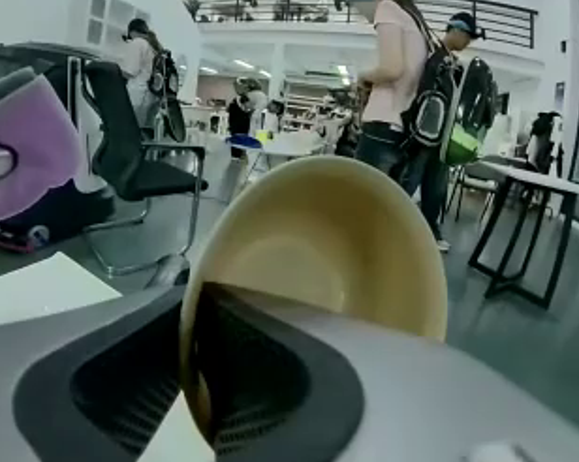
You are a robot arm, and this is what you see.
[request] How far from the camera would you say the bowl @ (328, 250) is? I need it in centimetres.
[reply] Approx. 15.7 centimetres.
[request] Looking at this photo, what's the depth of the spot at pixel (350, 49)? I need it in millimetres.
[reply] Approx. 5038 millimetres.
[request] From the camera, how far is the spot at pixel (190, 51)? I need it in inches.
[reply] Approx. 149.1 inches.
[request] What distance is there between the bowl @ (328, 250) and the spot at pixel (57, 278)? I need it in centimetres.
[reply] Approx. 57.0 centimetres.
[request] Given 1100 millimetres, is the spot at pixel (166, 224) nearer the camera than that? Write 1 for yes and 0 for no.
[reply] 0
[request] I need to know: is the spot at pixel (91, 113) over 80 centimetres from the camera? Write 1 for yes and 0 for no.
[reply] 1
